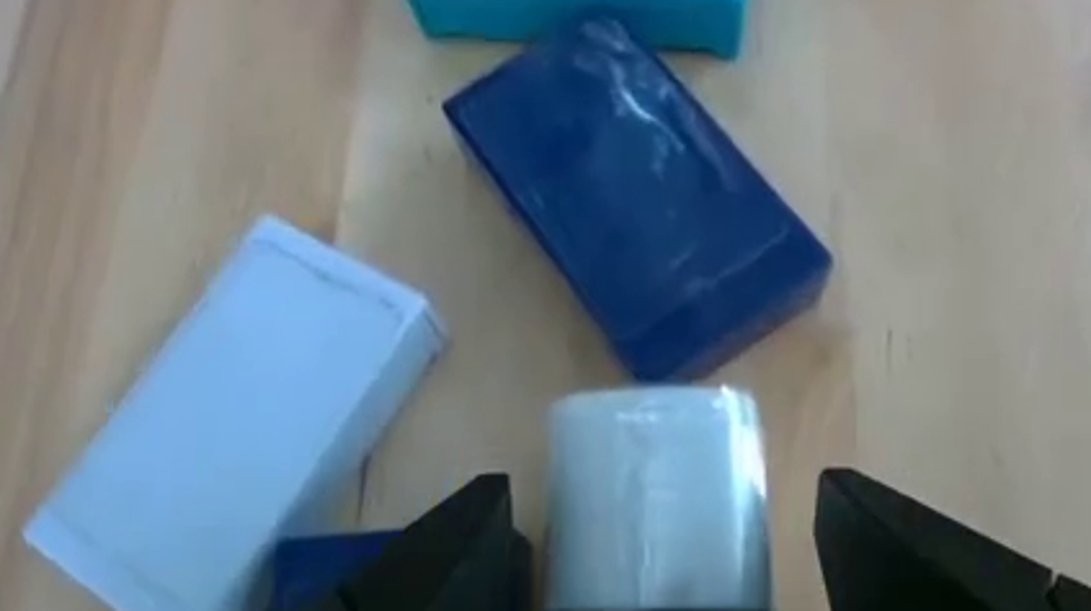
<question>A point further along the ray from the white block located at (210, 473) past the dark blue block located at (692, 261) lies on which side of the dark blue block located at (692, 261), left or right?</question>
<answer>right</answer>
<question>If the photo were flipped upside down, which of the white block located at (210, 473) or the dark blue block located at (692, 261) would end up nearer the bottom edge?</question>
<answer>the dark blue block</answer>
<question>Which is safer from a crop that removes the bottom part of the photo, the white block located at (210, 473) or the dark blue block located at (692, 261)?</question>
<answer>the dark blue block</answer>
<question>Sliding the white block located at (210, 473) straight sideways in the image until it meets the dark blue block located at (692, 261), which direction would it travel: left or right?</question>
<answer>right</answer>
